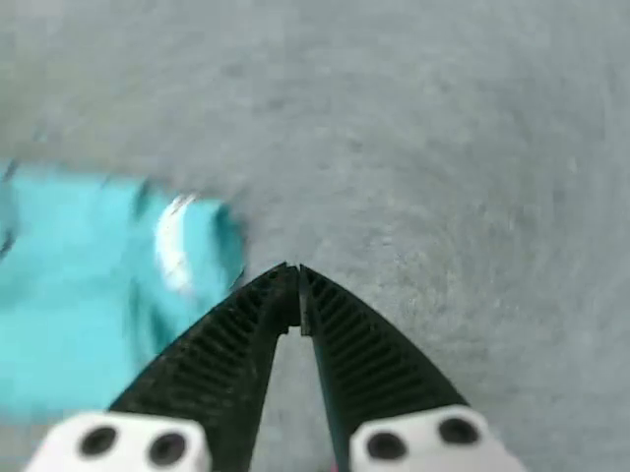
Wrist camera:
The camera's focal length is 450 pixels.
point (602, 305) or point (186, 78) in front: point (186, 78)
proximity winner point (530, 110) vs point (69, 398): point (69, 398)
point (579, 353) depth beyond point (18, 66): 5.0 cm
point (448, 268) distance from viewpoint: 27.8 cm
